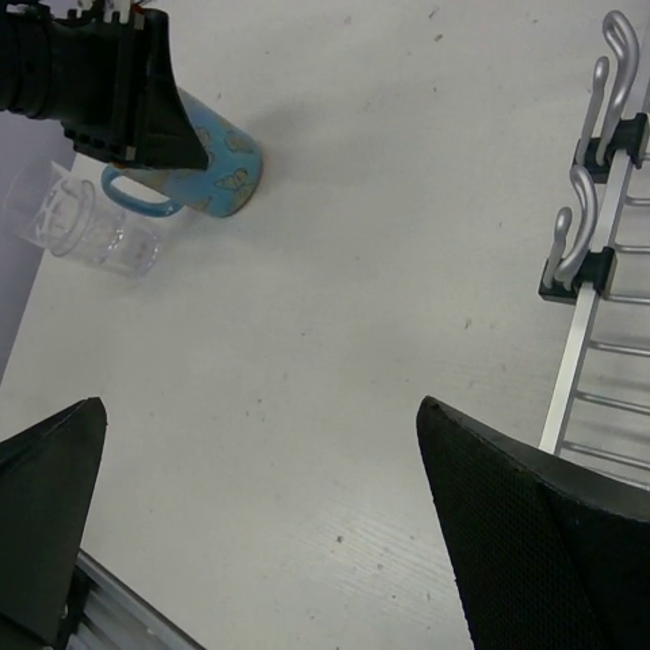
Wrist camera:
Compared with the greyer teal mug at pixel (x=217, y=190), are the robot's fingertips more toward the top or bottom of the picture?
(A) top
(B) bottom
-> (B) bottom
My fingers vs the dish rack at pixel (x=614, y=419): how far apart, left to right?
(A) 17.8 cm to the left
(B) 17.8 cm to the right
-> (B) 17.8 cm to the right
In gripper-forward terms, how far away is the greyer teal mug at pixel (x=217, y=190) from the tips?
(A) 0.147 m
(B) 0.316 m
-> (B) 0.316 m
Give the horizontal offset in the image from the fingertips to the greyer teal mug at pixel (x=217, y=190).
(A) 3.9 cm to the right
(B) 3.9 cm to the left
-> (B) 3.9 cm to the left
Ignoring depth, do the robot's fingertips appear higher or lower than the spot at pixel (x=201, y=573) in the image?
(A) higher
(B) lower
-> (A) higher
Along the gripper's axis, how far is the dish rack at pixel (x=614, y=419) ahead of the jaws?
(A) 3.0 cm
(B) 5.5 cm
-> (B) 5.5 cm
